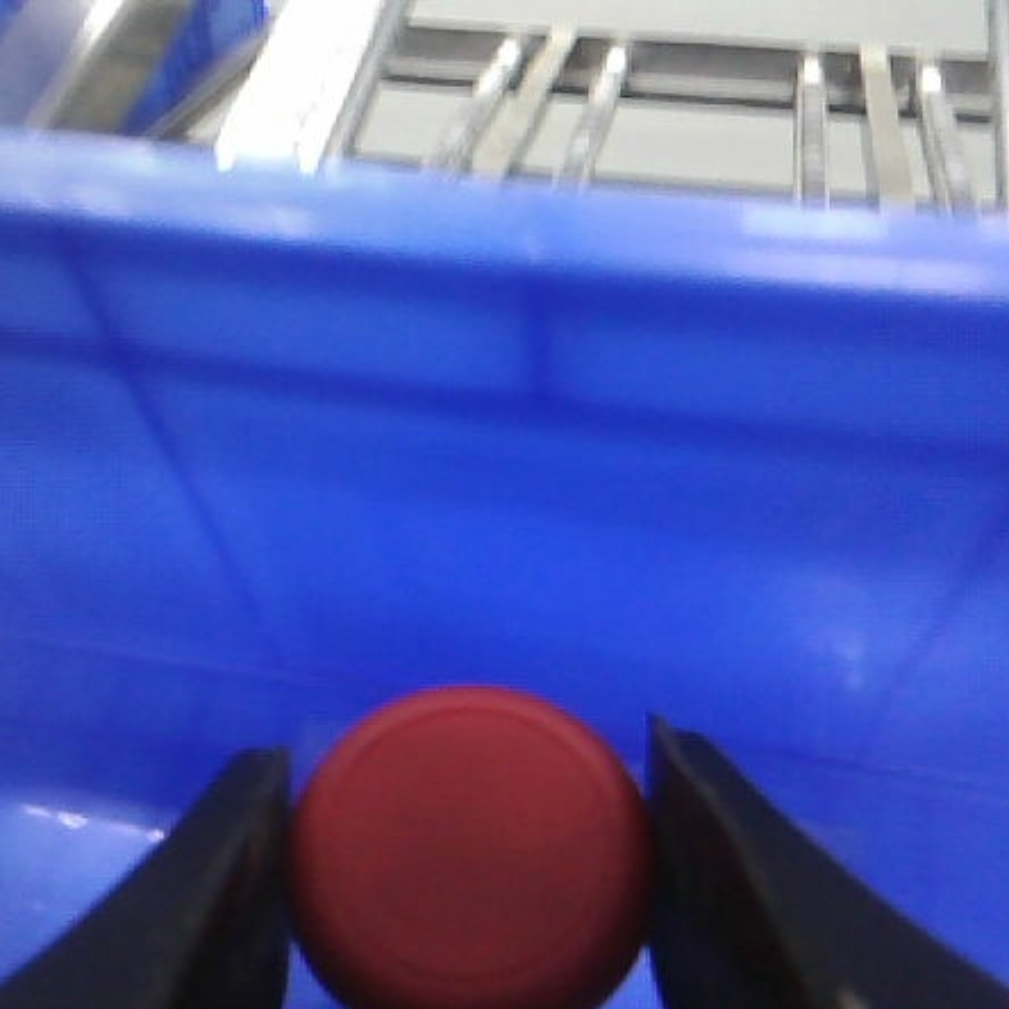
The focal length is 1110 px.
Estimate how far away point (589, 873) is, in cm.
10.4
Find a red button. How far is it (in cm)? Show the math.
Position in the image: (471, 860)
Edge pixels: (289, 874), (648, 874)
Size in the image = 648 − 289 = 359 px
Actual size ≈ 3.4 cm
Depth = focal length × actual size / size in the image = 1110 × 3.4 / 359 = 10.5 cm
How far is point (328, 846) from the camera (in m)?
0.10
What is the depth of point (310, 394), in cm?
16.6
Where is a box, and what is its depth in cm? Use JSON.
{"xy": [455, 435], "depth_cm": 16.7}
